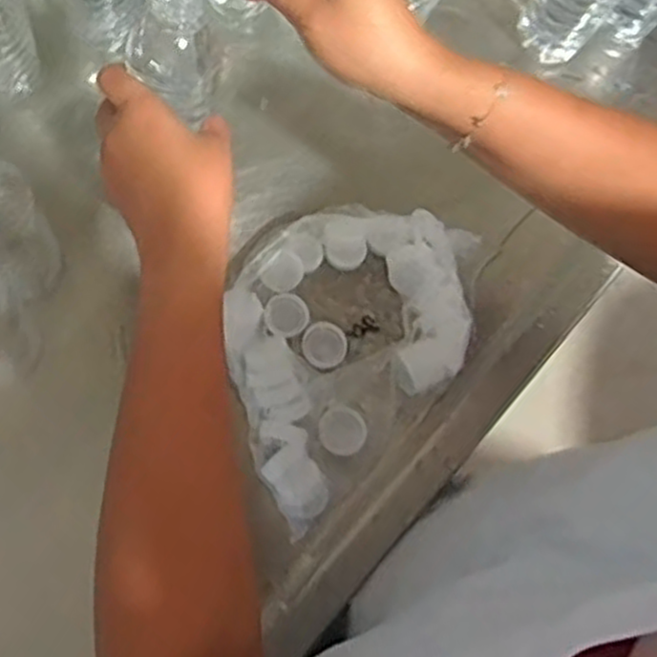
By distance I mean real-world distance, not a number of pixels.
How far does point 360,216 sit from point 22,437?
29.5 cm

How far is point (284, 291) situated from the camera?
0.551 meters

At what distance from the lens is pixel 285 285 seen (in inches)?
21.72

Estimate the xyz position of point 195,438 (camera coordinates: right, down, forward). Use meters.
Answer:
(-0.068, 0.055, 0.384)

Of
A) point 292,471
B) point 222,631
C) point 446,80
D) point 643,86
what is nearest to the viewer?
point 222,631

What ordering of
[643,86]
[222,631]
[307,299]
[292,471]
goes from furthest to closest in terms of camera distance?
[643,86] → [307,299] → [292,471] → [222,631]

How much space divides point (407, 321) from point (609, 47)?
12.23 inches

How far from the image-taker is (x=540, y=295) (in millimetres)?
587

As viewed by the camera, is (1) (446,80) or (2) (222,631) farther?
(1) (446,80)

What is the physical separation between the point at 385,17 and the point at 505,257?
0.874 feet

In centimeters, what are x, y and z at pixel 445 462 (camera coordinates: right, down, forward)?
(7.6, 8.9, 55.1)

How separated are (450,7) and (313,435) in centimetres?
37.8

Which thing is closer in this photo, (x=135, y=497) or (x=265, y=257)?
(x=135, y=497)

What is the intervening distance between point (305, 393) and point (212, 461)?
14.9 centimetres

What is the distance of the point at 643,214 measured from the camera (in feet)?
1.360

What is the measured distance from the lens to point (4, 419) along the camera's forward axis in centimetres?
51.7

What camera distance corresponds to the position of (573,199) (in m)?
0.418

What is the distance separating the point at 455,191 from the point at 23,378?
35.8 centimetres

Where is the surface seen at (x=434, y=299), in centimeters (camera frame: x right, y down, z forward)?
(7.2, -2.2, 54.8)

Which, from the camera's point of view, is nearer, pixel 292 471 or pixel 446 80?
pixel 446 80

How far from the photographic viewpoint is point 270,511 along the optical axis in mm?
515

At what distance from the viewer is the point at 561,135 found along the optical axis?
39.9cm

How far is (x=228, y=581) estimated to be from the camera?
36.3cm
